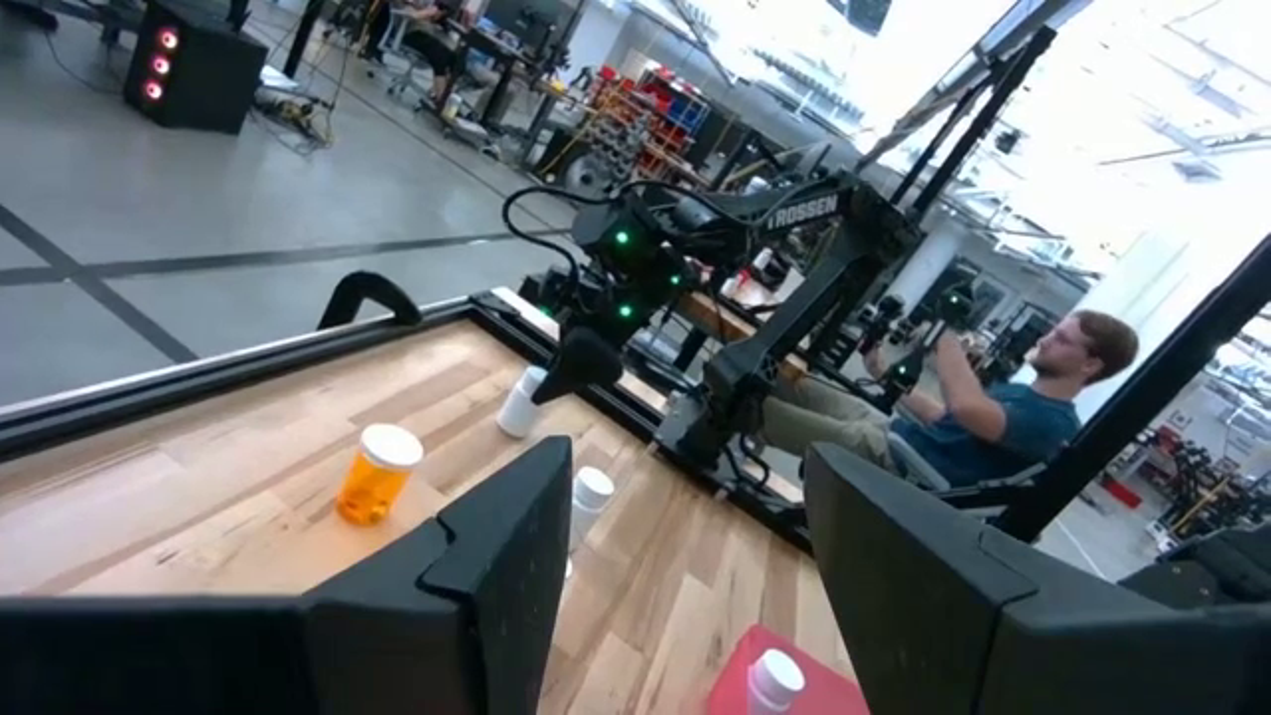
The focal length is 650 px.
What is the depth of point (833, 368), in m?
2.02
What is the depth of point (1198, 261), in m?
4.20
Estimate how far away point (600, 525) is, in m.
0.65
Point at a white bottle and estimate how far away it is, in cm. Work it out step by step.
Pixel: (775, 676)
Edge pixels: (747, 682), (803, 682)
Apparent size = 803 − 747 = 56 px
Physical size ≈ 4.1 cm
Distance = focal length × physical size / apparent size = 650 × 4.1 / 56 = 47.6 cm
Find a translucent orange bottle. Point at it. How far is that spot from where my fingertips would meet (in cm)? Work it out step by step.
Where the fingertips would meet: at (699, 475), depth ≈ 11.0 cm
Translucent orange bottle: at (390, 453), depth ≈ 46.1 cm
Ahead = object depth − fingertip depth = 46.1 − 11.0 = 35.1 cm
Right of the fingertips ≈ -18.9 cm
Down from the fingertips ≈ 4.6 cm
Straight-line distance = √(ahead² + right² + down²) = √(35.1² + (-18.9)² + 4.6²) = 40.1 cm
